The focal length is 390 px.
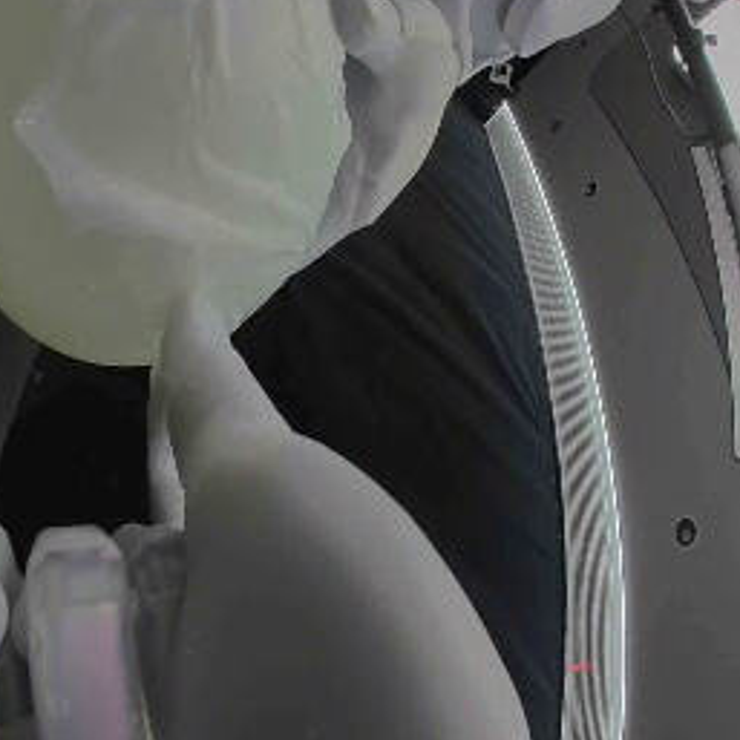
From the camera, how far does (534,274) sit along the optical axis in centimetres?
190.7

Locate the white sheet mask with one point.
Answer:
(185, 76)

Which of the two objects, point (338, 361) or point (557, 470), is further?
point (557, 470)

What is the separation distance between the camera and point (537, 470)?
1414mm

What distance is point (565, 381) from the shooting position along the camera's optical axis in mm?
1645

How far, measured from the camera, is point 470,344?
1.359m

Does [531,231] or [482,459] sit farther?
[531,231]

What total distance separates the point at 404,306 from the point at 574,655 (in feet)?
3.883

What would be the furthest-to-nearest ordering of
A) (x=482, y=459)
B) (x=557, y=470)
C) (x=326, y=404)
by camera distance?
(x=557, y=470), (x=482, y=459), (x=326, y=404)

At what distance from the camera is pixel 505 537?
3.849ft

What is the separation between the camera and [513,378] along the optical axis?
1.491m

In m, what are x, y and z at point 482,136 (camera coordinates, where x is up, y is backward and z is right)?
(1.149, -2.340, 0.733)

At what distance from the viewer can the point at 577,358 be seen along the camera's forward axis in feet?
5.342

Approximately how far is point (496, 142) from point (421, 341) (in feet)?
5.503

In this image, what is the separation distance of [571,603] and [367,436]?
1.048 meters

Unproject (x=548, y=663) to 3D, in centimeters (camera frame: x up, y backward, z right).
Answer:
(-75.6, -117.1, 68.6)

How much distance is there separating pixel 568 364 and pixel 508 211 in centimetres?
76.7

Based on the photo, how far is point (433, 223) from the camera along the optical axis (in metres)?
1.492
